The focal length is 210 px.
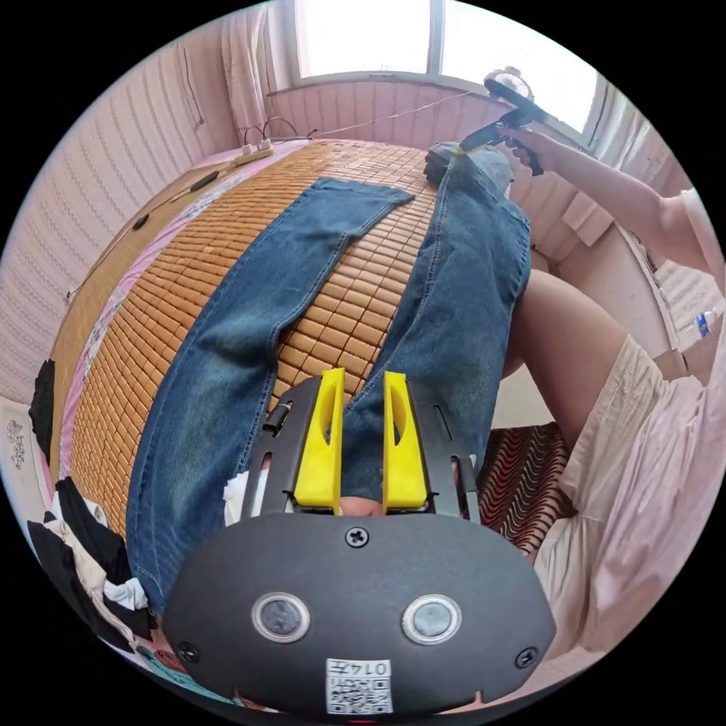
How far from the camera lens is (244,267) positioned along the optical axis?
0.357 meters

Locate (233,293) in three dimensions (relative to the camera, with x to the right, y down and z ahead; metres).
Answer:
(-0.253, -0.145, 0.338)

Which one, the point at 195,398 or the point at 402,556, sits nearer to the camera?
the point at 402,556

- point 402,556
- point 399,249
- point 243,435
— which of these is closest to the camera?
point 402,556

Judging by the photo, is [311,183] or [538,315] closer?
[538,315]

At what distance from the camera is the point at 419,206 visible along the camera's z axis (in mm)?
419

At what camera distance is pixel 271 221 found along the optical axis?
1.338 feet

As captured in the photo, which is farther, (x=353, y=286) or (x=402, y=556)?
(x=353, y=286)

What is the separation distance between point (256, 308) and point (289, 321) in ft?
0.254

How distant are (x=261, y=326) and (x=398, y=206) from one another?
416 millimetres

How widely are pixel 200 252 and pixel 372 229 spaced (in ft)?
1.423

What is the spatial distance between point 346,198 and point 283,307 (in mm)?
363

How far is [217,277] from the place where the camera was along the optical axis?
35.4 centimetres

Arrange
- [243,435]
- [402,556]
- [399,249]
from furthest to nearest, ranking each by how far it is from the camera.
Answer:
[399,249], [243,435], [402,556]

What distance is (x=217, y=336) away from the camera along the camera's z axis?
30.7 cm

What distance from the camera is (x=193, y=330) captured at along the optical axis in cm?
31.4

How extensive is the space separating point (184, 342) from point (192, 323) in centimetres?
4.3

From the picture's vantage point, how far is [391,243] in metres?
0.367

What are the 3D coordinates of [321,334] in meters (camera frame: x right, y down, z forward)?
(-0.067, -0.052, 0.304)

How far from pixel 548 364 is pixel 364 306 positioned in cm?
33.0

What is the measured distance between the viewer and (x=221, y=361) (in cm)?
29.2

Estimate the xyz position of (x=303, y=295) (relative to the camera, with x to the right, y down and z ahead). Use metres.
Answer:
(-0.105, -0.122, 0.325)

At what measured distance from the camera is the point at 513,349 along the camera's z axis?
15.71 inches
